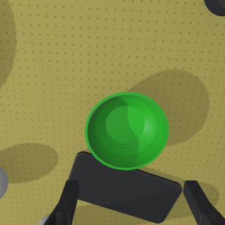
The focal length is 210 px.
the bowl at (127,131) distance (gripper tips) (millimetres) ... 110
